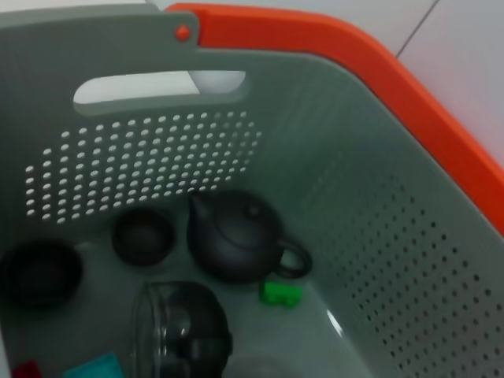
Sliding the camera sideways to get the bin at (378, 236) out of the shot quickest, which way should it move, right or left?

Left

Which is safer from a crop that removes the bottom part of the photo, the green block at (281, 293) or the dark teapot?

The dark teapot

